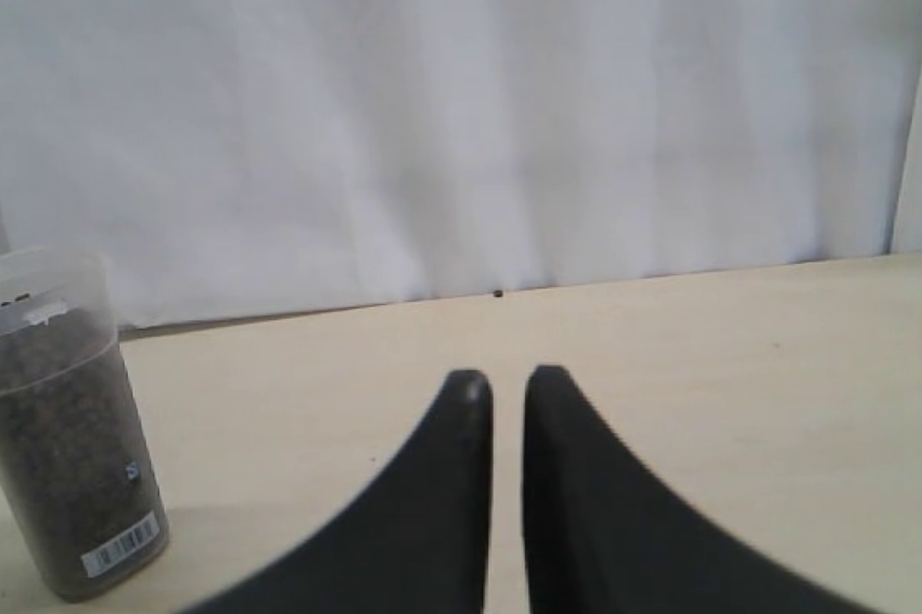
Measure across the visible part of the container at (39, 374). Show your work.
Real size ≈ 18.2 cm
Edges: (9, 254), (95, 595)
Apparent size = √((95 - 9)² + (595 - 254)²) = 352 px
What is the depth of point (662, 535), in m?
0.072
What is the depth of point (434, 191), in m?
0.696
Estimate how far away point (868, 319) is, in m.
0.623
